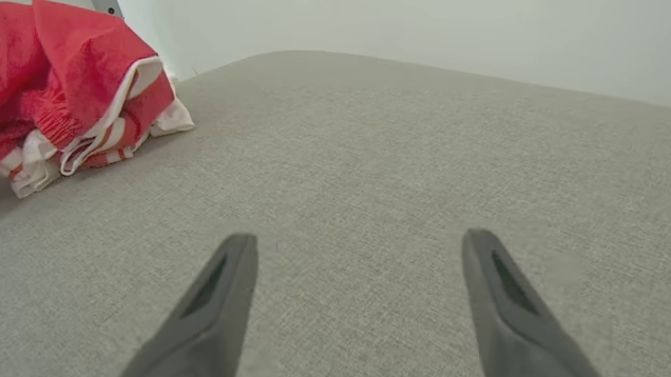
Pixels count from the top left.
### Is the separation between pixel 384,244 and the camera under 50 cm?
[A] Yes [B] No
A

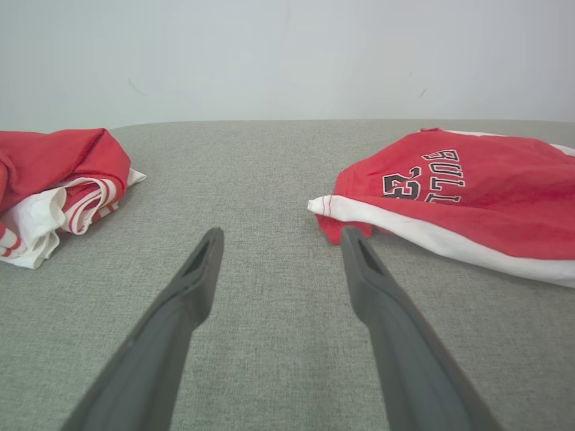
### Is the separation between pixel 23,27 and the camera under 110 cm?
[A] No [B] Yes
B

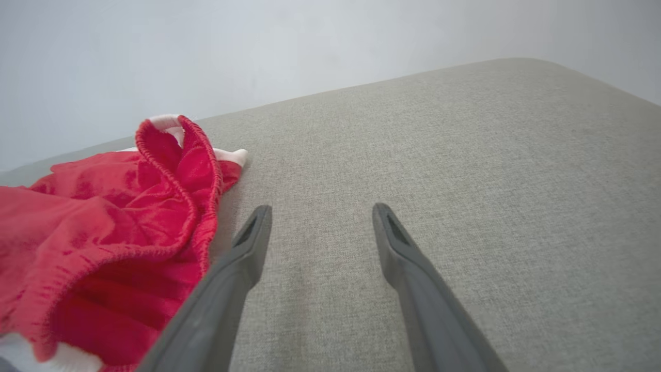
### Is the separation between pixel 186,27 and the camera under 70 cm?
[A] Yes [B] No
A

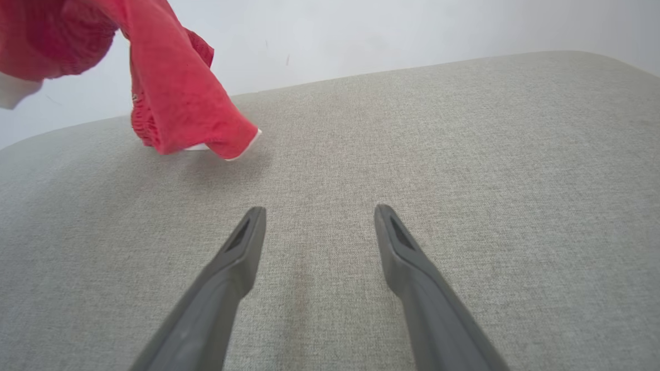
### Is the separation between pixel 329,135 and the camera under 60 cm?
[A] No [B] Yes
B

